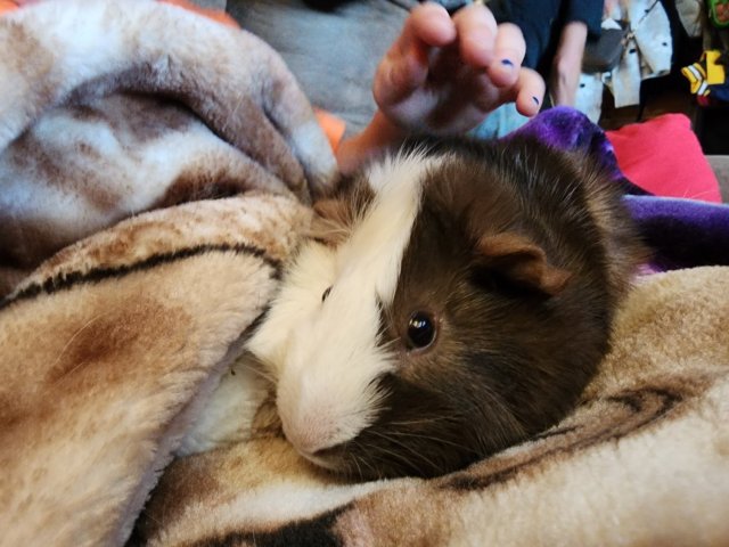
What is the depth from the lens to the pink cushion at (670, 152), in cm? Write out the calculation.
Opposite edges: (606, 131), (721, 201)
Real span across the view ≈ 12.9 cm
Span in pixels = sqrt((721 - 606)^2 + (201 - 131)^2) = 135 px
Focal length ≈ 580 px
Depth = focal length * real span / span in pixels = 580 * 12.9 / 135 = 55.4 cm
